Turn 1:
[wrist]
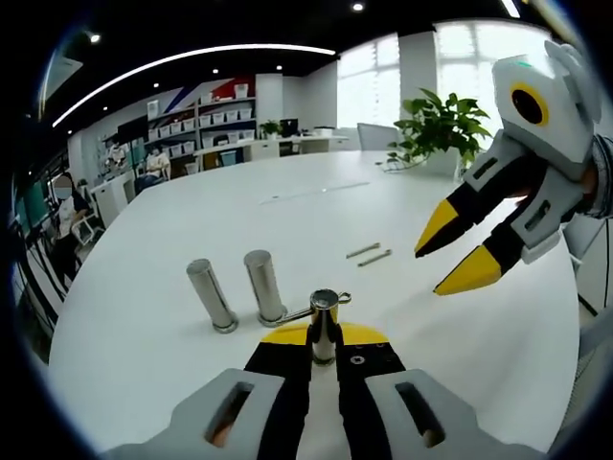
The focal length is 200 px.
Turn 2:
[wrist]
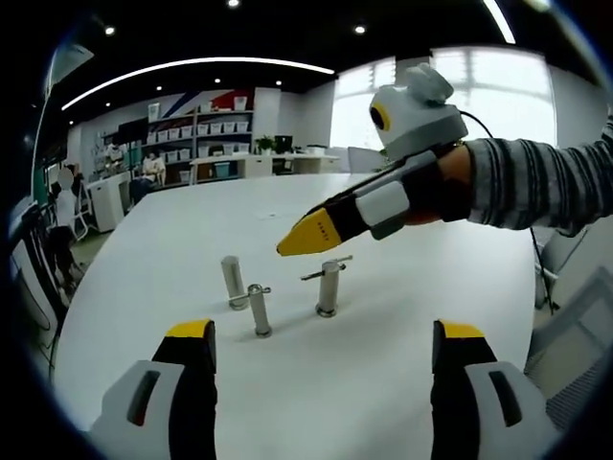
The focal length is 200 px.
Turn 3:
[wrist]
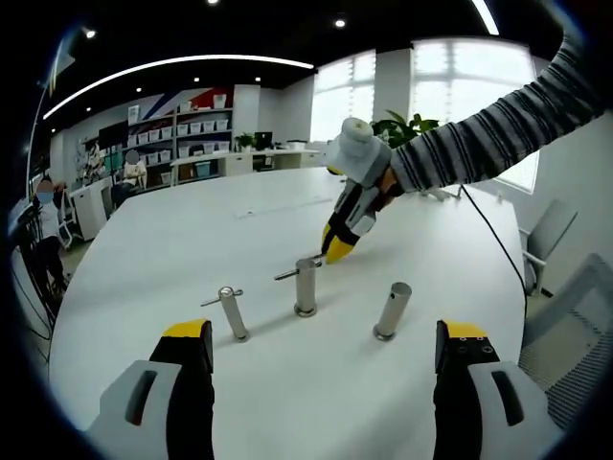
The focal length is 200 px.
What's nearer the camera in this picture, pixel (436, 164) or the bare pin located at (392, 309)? The bare pin located at (392, 309) is in front.
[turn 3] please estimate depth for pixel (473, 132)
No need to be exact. It's 18 centimeters away.
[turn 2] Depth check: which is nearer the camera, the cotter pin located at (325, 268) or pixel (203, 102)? The cotter pin located at (325, 268) is the nearer one.
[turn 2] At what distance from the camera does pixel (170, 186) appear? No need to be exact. It's 366 centimeters away.
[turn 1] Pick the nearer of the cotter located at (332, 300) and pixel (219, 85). That would be the cotter located at (332, 300).
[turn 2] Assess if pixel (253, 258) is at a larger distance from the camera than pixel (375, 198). yes
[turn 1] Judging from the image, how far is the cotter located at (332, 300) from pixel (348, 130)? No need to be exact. My estimate is 410 centimeters.
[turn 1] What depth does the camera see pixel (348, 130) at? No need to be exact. Somewhere near 359 centimeters.
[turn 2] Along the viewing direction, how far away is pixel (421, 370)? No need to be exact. Approximately 15 centimeters.
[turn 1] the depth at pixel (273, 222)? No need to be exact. Roughly 32 centimeters.
